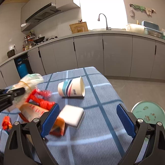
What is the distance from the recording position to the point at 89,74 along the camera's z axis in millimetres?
412

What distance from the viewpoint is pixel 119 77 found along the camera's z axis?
116.7cm

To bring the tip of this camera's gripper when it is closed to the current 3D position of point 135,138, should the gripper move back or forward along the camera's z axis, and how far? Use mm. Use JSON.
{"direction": "back", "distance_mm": 89}

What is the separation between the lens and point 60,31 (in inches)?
60.59

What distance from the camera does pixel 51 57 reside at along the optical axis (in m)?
1.344

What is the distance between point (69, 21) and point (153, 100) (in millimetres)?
2156

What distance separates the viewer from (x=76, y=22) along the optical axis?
134.1cm

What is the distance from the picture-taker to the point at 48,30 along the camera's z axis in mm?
1590

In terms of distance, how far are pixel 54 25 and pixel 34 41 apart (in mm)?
640

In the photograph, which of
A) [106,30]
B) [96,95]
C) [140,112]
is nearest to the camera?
[96,95]

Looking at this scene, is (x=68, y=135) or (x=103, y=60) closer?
(x=68, y=135)

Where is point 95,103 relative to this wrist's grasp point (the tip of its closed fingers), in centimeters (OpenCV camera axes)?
(3.0, 2.9, 11.1)

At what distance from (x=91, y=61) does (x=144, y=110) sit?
1.000 metres

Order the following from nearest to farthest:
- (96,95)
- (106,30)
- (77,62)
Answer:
(96,95) < (106,30) < (77,62)

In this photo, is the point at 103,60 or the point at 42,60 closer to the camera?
the point at 103,60

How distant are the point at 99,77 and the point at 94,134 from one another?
0.907 ft

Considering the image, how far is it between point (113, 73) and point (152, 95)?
0.721 meters

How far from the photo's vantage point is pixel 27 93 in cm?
16.7

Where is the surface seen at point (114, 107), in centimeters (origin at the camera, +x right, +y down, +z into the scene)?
(9.3, 7.3, 21.2)

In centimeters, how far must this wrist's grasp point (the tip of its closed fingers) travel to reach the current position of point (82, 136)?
9.2

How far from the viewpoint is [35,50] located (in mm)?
1365

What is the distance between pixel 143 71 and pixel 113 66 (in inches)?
20.59

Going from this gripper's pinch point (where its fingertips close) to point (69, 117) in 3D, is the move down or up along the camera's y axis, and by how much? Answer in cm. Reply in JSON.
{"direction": "down", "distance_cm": 4.7}

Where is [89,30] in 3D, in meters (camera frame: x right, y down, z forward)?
(0.136, -1.077, 1.366)

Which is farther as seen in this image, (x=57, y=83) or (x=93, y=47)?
(x=93, y=47)

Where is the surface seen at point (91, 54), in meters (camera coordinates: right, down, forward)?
(0.134, -0.412, 1.108)

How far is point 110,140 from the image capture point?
130 mm
